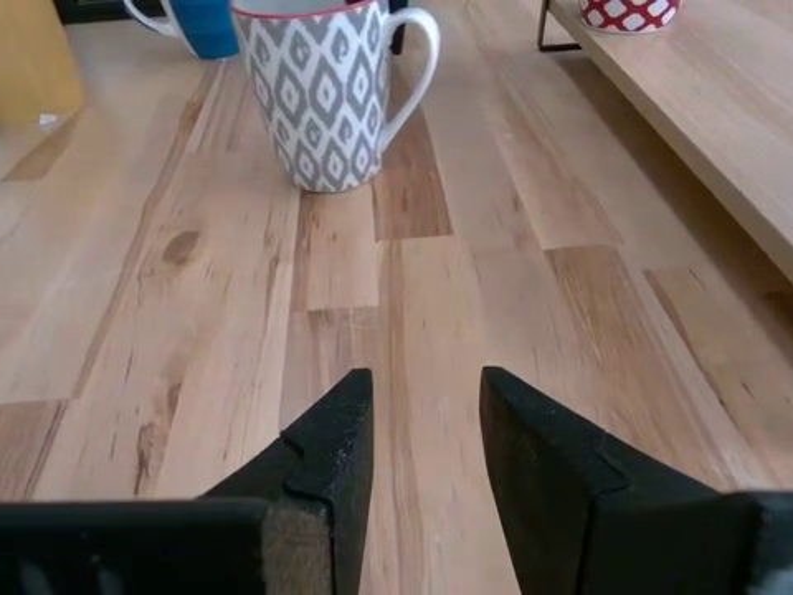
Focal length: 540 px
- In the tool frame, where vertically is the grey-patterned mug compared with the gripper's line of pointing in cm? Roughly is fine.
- 8 cm up.
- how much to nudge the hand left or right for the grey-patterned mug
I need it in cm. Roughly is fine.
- 5 cm to the left.
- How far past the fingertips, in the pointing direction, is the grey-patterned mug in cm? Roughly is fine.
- 21 cm.
